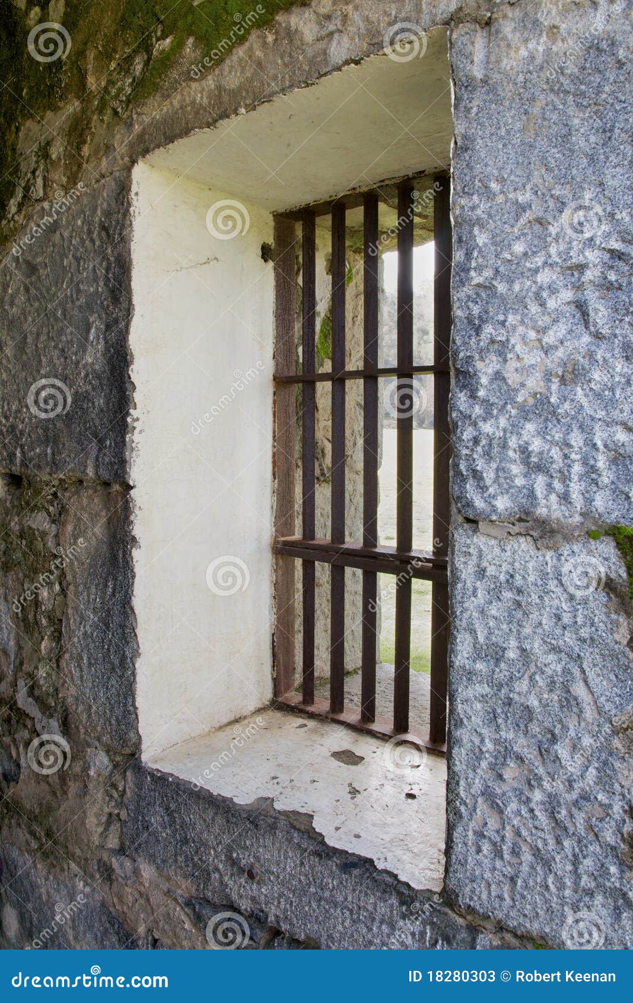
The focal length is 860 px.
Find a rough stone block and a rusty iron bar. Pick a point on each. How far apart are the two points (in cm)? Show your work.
Rough stone block: at (98, 617), depth ≈ 166.5 cm
Rusty iron bar: at (441, 449), depth ≈ 160.4 cm
Gap in the image plane ≈ 72.8 cm
Depth gap = 166.5 - 160.4 = 6.1 cm
Distance = √(gap in the image plane² + depth gap²) = √(72.8² + 6.1²) = 73.1 cm
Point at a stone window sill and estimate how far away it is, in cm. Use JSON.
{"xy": [328, 786], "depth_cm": 152.8}
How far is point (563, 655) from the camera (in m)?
1.099
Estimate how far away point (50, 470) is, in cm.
175.8
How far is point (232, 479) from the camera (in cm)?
178.0
